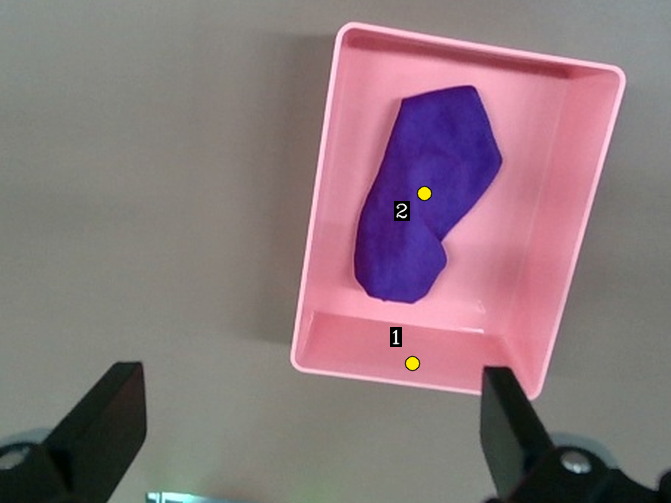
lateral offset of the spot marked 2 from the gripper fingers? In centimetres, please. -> Right 8.0 centimetres.
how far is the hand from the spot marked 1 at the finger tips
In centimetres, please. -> 42.8 centimetres.
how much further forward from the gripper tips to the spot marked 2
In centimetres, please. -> 40.3 centimetres.
